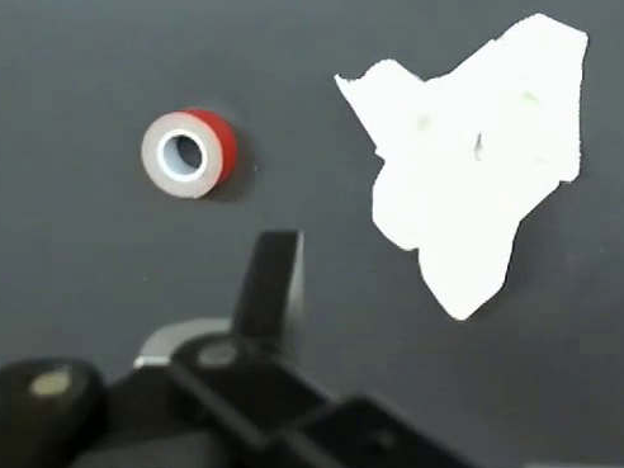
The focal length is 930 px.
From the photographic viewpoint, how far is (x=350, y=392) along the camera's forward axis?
0.61 metres

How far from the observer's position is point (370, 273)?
577 mm

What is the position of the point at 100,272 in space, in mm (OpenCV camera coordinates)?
(-138, 24, 629)

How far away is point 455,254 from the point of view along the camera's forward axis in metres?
0.53

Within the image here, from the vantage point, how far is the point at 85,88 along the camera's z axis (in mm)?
593

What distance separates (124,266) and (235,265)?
0.251 feet

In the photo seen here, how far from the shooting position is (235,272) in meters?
0.60

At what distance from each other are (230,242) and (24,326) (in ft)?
0.55

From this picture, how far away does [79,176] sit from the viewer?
2.009ft

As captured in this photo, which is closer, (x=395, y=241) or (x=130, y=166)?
(x=395, y=241)

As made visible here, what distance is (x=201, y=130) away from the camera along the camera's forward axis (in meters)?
0.55

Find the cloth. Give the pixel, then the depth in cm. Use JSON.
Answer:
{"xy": [472, 149], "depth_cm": 49.4}

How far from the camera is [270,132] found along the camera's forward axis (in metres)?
0.57

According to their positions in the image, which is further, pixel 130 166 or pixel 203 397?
pixel 130 166

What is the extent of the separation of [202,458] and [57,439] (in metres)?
0.02

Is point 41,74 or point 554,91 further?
point 41,74

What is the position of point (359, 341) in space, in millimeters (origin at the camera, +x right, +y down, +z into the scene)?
(31, 68, 593)

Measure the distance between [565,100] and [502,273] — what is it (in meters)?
0.10
